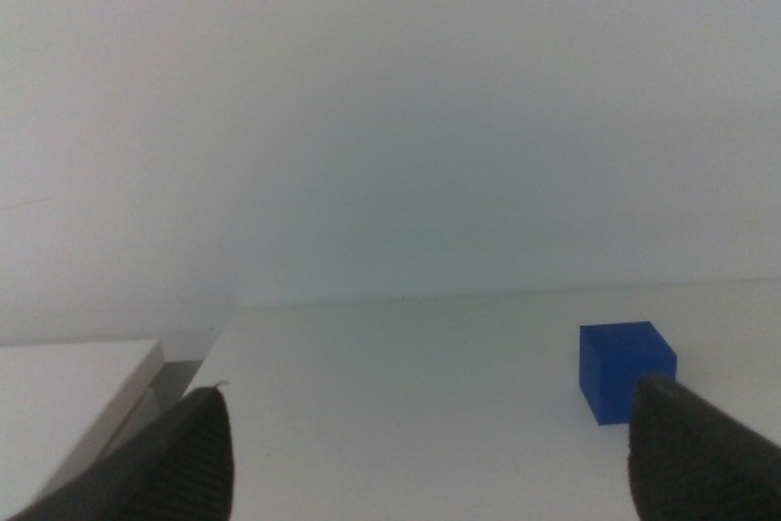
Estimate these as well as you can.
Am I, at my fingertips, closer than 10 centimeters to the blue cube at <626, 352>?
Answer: Nope.
